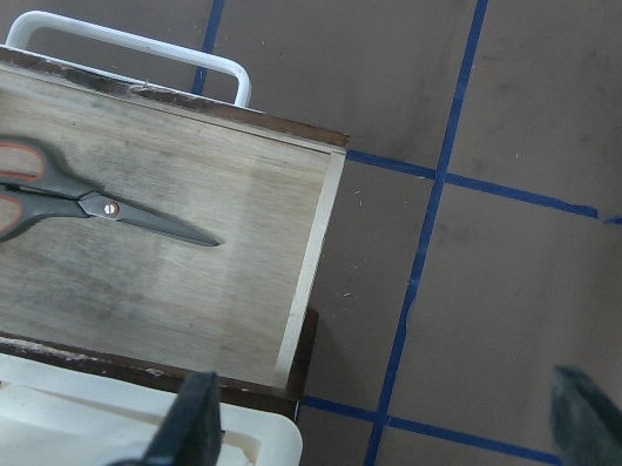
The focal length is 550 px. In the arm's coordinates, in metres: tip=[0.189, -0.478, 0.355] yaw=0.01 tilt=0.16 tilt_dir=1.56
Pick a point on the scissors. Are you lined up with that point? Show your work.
Scissors: pixel (52, 193)
Where the gripper would land: (356, 269)
Offset right in the image ≈ -0.218 m
Offset up in the image ≈ 0.070 m
Image right, in the arm's axes = (cos(yaw), sin(yaw)) = (cos(0.01), sin(0.01)) = (1.000, 0.010)
Image up, in the arm's axes = (-sin(yaw), cos(yaw)) = (-0.010, 1.000)
Move = offset right * image right + offset up * image up = -0.218 * (1.000, 0.010) + 0.070 * (-0.010, 1.000) = (-0.219, 0.068) m
Target = tip + move = (0.189, -0.478) + (-0.219, 0.068) = (-0.030, -0.410) m
Distance to move = sqrt((-0.219)^2 + 0.068^2) = 0.229 m
Lined up (within 0.02 m)? 0.229 >= 0.02, so no
